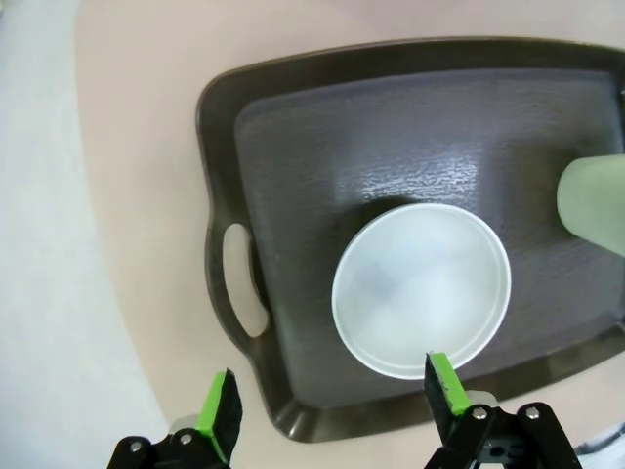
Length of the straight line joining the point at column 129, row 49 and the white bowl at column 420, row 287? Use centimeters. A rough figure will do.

29

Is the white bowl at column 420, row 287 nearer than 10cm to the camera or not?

No.

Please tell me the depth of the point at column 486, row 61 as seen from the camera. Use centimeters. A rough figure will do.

23

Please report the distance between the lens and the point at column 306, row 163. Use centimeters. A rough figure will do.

24

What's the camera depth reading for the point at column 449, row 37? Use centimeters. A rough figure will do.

23

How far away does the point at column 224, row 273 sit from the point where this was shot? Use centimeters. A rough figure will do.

26

